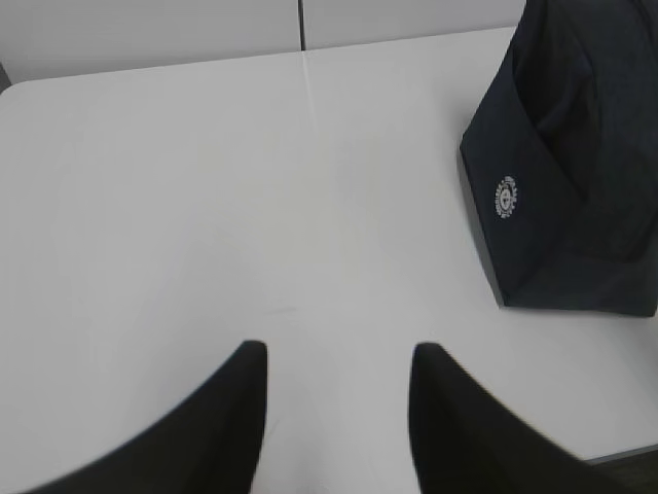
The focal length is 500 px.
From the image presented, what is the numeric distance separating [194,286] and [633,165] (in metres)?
0.34

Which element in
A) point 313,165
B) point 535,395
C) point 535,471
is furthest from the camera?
point 313,165

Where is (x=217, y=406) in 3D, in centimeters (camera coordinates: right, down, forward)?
(-1.9, 2.9, 8.5)

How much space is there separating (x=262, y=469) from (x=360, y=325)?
12.9 cm

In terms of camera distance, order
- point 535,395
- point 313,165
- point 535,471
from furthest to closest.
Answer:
1. point 313,165
2. point 535,395
3. point 535,471

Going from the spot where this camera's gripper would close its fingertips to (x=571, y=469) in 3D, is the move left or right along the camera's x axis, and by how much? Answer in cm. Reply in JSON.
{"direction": "right", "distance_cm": 3.0}

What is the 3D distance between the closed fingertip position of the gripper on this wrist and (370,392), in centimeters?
26.6

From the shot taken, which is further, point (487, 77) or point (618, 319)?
point (487, 77)

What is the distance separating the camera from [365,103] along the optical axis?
624 mm

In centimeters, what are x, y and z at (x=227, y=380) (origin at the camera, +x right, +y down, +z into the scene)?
(-1.9, 2.8, 9.4)

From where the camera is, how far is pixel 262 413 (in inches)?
4.41

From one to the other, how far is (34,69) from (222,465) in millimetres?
756

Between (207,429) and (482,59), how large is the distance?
2.304ft

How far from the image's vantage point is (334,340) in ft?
1.32

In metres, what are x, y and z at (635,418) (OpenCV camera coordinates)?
(0.214, 0.131, 0.355)

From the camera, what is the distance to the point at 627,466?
0.34 meters

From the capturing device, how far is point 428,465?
0.332 ft

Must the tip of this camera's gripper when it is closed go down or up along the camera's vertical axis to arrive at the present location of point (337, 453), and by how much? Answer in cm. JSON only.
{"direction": "down", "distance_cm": 11.5}

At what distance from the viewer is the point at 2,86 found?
68.6 centimetres

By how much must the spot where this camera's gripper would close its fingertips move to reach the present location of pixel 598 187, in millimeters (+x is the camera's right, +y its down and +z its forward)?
(173, -63, 212)

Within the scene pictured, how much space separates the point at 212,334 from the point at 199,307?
0.03m

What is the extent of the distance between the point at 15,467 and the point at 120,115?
408 millimetres

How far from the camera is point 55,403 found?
371mm

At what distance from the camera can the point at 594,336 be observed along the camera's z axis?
1.308 ft

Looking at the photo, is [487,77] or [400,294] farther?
[487,77]

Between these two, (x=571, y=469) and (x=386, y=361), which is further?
(x=386, y=361)

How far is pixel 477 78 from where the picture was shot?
2.148 feet
